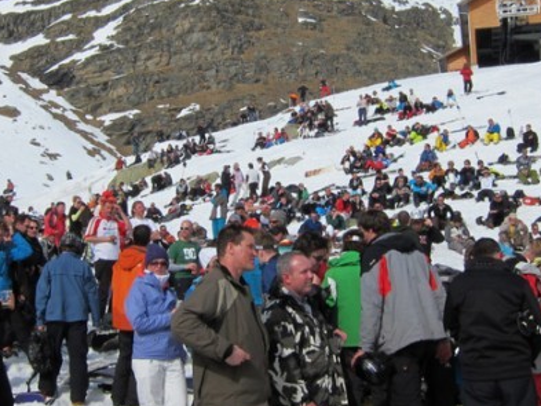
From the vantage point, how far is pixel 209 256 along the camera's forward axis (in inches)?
455

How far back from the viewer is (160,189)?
30533mm

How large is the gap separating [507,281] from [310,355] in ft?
4.34

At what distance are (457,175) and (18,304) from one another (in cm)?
1454

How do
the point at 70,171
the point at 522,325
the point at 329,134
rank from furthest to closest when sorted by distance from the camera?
1. the point at 70,171
2. the point at 329,134
3. the point at 522,325

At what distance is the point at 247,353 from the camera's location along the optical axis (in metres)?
4.43

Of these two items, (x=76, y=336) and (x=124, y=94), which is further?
(x=124, y=94)

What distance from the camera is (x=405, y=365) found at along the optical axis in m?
5.75

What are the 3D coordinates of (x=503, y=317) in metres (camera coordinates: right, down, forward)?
(1.43, 0.70, 4.97)

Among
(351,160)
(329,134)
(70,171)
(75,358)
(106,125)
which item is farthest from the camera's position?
(106,125)

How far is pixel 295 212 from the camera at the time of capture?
2268 cm

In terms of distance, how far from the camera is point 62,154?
198 feet

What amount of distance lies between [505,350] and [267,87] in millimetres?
71205

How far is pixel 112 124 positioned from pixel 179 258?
63.6m

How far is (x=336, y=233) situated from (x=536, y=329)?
1364 cm

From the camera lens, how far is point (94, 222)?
11.0 m

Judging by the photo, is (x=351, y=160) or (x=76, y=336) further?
(x=351, y=160)

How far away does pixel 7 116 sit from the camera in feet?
212

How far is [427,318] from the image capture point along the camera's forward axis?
5.76 metres

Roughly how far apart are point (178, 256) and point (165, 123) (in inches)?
2420

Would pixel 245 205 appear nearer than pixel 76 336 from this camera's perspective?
No

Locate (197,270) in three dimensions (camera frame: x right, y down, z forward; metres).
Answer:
(-0.89, 0.82, 9.72)

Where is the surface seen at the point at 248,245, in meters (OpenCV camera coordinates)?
(-0.13, 0.25, 4.70)
